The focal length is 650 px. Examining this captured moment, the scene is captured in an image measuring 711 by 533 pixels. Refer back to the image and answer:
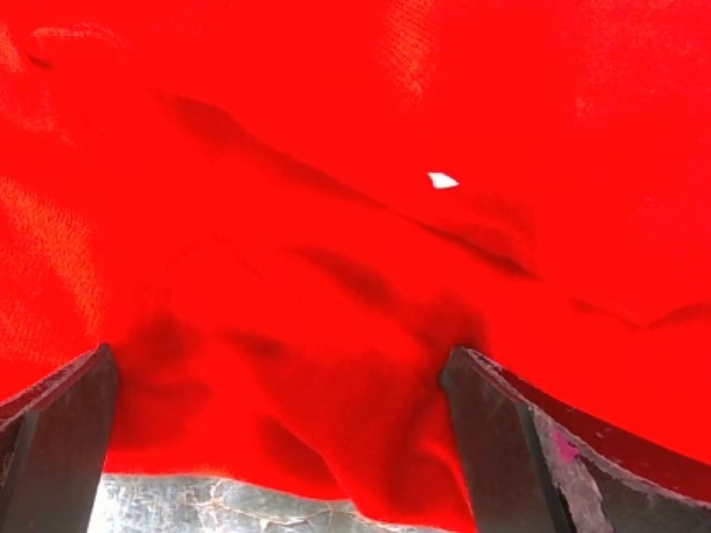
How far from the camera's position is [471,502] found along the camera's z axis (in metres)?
0.135

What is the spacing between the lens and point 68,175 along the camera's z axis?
0.137 m

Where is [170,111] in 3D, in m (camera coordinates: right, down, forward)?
(-0.040, -0.034, 0.137)

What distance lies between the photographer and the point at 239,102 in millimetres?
133

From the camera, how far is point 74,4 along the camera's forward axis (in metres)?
0.137

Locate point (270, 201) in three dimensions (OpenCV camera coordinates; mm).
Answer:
(-19, -14, 143)

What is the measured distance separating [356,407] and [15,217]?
8.7 cm

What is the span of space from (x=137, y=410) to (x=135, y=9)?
0.299ft

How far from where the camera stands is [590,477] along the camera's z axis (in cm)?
8.4

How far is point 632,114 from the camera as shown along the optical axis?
147mm

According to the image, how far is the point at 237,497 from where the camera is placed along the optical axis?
154 millimetres

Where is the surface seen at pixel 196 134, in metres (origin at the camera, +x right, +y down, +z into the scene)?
(-0.035, -0.029, 0.139)

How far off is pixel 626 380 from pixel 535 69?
0.240 ft

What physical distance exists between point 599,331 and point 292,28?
9.5 centimetres

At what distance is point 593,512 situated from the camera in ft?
0.272

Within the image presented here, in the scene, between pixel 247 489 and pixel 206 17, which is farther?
pixel 247 489

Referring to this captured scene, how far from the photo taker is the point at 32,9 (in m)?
0.135

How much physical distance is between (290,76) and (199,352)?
64mm

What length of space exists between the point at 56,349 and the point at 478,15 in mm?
117
